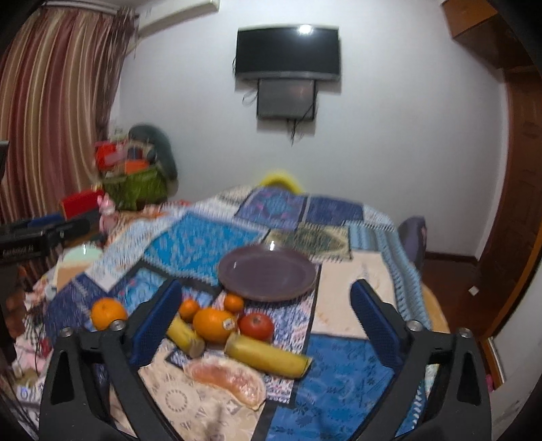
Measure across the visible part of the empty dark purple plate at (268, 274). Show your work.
Real span ≈ 19.3 cm
Opposite edges: (217, 267), (316, 279)
Span in the image = sqrt((316 - 217)^2 + (279 - 267)^2) = 100 px
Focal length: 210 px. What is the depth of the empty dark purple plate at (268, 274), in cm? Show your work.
Depth = focal length * real span / span in the image = 210 * 19.3 / 100 = 40.5 cm
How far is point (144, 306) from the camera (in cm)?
8.1
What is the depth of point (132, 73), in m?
1.365
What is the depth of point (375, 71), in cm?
101.3
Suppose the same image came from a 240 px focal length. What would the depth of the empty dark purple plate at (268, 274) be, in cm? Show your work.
Depth = focal length * real span / span in the image = 240 * 19.3 / 100 = 46.3 cm
